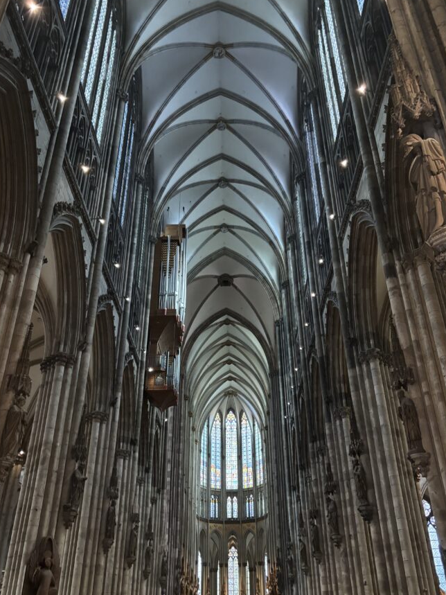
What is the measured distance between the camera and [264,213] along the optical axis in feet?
101

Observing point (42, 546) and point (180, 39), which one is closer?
point (42, 546)

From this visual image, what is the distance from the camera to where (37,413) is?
1299cm

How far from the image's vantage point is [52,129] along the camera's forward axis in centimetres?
1256

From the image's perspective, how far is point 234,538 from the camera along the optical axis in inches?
1988

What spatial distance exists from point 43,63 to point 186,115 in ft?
45.9

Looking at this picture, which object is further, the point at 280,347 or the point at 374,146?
the point at 280,347

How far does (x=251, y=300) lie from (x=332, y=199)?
71.7 ft

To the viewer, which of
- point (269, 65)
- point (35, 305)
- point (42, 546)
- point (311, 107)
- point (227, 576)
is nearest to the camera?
point (42, 546)

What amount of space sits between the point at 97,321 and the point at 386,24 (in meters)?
11.5

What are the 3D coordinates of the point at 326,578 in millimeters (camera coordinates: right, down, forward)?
(3720, 10106, 19426)

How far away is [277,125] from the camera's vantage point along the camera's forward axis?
81.8 ft

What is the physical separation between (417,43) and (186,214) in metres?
23.3

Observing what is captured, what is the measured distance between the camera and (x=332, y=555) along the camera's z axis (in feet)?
62.1

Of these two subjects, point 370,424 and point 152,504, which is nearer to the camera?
point 370,424

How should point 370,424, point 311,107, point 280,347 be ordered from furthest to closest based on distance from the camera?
point 280,347 > point 311,107 > point 370,424

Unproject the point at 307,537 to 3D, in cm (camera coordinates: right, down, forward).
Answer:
(364, 1036, 2342)

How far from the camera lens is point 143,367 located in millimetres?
22967

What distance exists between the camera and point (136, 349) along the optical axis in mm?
22007

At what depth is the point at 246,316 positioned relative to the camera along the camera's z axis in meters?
40.3

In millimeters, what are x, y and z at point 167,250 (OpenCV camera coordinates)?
(-2783, -2346, 27613)

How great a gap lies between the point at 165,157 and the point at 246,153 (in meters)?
4.25

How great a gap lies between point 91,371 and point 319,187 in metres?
10.3
